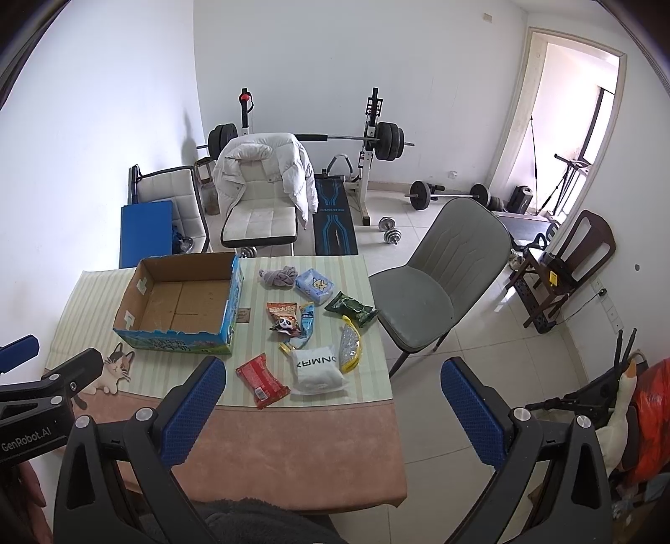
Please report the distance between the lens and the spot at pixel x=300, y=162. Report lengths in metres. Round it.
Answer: 1.33 metres.
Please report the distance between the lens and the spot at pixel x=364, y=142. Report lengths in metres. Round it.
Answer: 1.77 metres.
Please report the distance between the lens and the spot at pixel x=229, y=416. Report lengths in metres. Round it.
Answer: 0.47 metres.
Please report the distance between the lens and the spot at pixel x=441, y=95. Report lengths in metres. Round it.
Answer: 1.64 metres.
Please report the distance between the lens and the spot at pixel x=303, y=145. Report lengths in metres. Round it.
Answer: 2.00 metres.
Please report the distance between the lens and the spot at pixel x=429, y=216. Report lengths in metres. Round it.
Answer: 2.19 metres.
